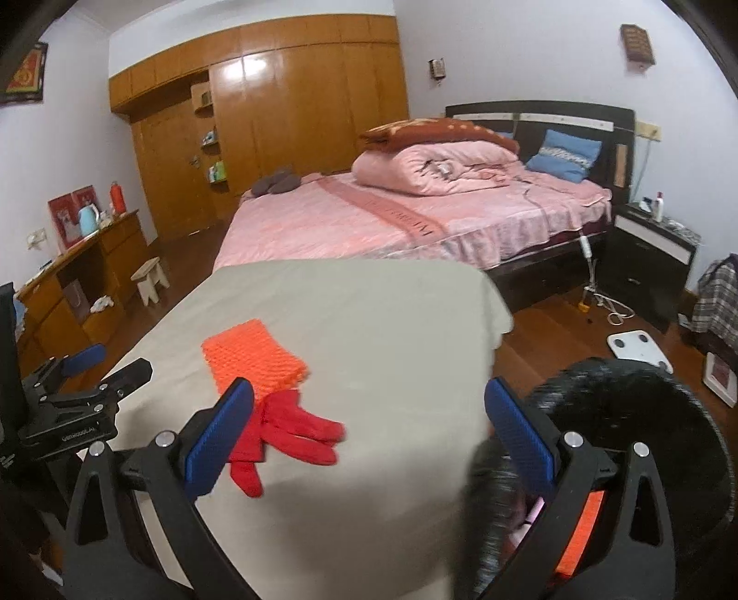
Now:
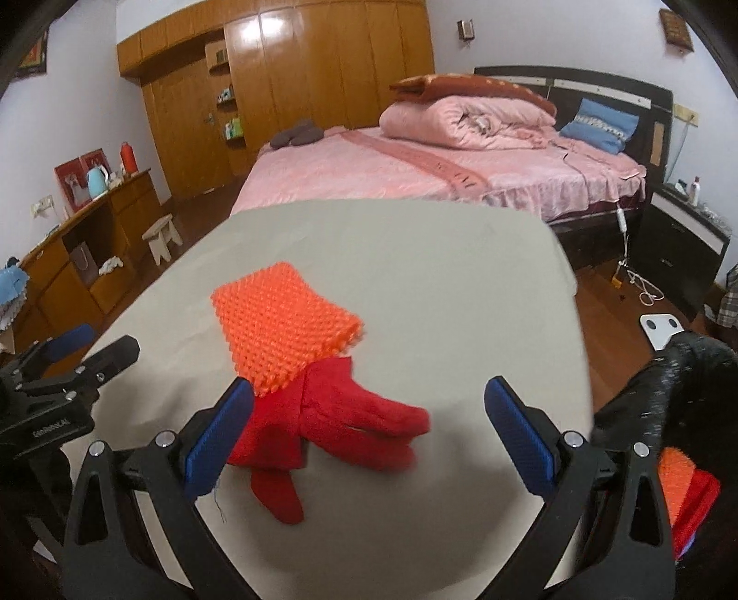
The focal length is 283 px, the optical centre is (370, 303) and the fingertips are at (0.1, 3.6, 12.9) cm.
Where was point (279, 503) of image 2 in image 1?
[247, 484]
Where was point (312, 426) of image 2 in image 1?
[270, 434]
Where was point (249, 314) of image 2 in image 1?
[229, 359]
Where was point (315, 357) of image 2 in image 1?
[273, 389]
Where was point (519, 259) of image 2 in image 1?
[442, 308]
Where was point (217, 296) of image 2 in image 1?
[206, 345]
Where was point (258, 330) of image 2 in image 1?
[236, 371]
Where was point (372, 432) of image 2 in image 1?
[308, 438]
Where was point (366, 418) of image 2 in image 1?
[304, 429]
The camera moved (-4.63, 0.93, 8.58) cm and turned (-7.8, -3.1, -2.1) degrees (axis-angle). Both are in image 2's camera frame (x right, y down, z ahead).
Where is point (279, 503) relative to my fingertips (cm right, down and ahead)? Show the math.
In image 1: (247, 484)
Lens distortion: too large to triangulate
Depth ≈ 12.4 cm
Right of the camera ≈ -5.1 cm
Down from the camera ≈ 11.3 cm
From the fingertips = (right, down, depth) - fingertips = (-5.1, 11.3, 12.4) - (0.1, 3.6, 12.9) = (-5.2, 7.7, -0.5) cm
Is that point where the fingertips would close? no
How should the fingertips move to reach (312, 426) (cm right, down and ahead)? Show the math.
In image 1: (270, 434)
Lens distortion: too large to triangulate
Depth ≈ 15.4 cm
Right of the camera ≈ -3.4 cm
Down from the camera ≈ 7.3 cm
From the fingertips = (right, down, depth) - fingertips = (-3.4, 7.3, 15.4) - (0.1, 3.6, 12.9) = (-3.5, 3.7, 2.5) cm
Is that point where the fingertips would close? no
